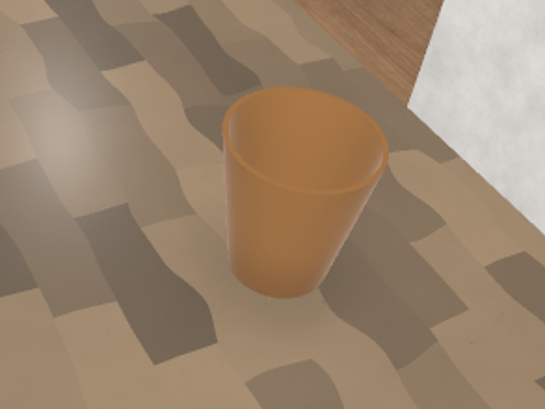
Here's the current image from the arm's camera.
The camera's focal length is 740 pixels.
Can you tell how far the cup at (300, 153) is from the camera? Report lengths in millimetres.
Answer:
447
what's the real distance the cup at (300, 153) to pixel (272, 341)
Report lengths in millimetres.
Answer:
115
Which lies at a shorter distance from the camera: pixel (138, 13) or pixel (495, 352)?
Answer:
pixel (495, 352)
distance pixel (363, 92) and pixel (51, 235)
Report lengths in millimetres.
Answer:
288
distance camera pixel (84, 103)
Report lengths in millimetres.
Answer:
542
Does pixel (363, 92) lie farther from the camera than pixel (272, 341)?
Answer:
Yes.
